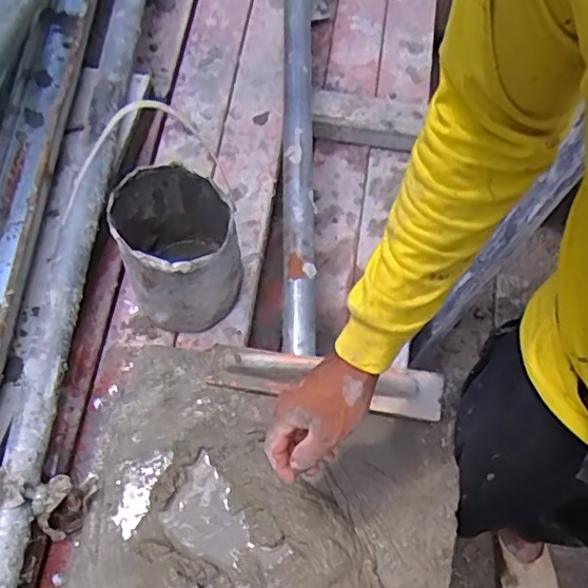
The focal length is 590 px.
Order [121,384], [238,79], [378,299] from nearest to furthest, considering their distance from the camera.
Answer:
[378,299] < [121,384] < [238,79]

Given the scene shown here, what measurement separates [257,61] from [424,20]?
1.356 feet

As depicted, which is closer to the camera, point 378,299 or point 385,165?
point 378,299

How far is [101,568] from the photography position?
0.668 meters

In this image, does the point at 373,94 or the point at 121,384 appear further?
the point at 373,94

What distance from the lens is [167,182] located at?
0.847 meters

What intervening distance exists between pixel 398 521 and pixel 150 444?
1.087 ft

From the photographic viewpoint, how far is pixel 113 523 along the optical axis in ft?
2.276

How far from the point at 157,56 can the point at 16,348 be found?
0.614 meters

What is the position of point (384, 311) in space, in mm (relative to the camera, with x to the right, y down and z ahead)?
(76, 17, 517)

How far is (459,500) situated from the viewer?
2.261 ft

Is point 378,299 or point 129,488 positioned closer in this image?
point 378,299

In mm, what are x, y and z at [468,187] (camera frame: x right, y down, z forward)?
(132, -78, 486)

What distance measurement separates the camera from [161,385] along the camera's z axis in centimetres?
79.4

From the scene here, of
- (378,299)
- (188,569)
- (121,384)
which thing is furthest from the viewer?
(121,384)

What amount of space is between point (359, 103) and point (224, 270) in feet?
1.811

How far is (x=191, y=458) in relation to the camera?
28.37 inches

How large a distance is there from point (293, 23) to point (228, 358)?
0.629 m

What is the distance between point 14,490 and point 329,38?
1070mm

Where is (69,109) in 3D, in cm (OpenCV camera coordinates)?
(-34.9, -27.7, 95.9)

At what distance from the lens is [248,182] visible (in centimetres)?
102.5

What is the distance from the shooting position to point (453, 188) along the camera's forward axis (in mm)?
487

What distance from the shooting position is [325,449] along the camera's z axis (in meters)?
0.543
